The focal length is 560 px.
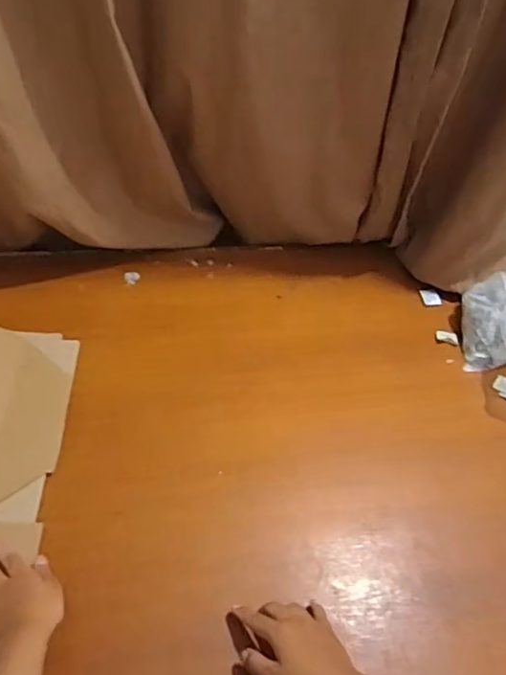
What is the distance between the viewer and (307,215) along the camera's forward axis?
913 millimetres

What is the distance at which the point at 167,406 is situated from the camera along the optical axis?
2.586 feet

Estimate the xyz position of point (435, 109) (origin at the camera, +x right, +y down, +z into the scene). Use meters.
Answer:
(0.235, -0.293, 0.719)

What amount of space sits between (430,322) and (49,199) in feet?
2.004

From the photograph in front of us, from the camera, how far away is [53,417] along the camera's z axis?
29.23 inches

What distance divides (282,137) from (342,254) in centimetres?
26.6

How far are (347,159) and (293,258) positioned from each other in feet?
0.696

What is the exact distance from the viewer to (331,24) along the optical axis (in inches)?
26.20

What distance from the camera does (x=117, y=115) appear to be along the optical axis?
0.740 m

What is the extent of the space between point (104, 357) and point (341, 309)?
380 millimetres

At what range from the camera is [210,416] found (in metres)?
0.800

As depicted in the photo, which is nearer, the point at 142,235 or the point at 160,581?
the point at 160,581

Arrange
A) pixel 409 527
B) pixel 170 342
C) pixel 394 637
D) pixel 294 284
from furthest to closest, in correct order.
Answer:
1. pixel 294 284
2. pixel 170 342
3. pixel 409 527
4. pixel 394 637

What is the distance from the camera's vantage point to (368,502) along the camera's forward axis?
0.717m

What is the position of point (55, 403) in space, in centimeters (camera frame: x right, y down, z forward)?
(-26.5, 8.7, 75.5)

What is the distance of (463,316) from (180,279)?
1.506 ft

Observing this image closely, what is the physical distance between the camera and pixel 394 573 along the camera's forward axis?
65.2 cm

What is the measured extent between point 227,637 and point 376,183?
25.54 inches

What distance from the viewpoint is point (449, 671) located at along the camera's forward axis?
59.2 cm

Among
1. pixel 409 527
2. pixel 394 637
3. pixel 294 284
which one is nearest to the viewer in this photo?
pixel 394 637

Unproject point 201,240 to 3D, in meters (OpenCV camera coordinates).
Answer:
(-0.090, -0.170, 0.977)

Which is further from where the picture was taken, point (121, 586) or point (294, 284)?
point (294, 284)

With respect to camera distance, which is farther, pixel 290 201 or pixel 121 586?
pixel 290 201
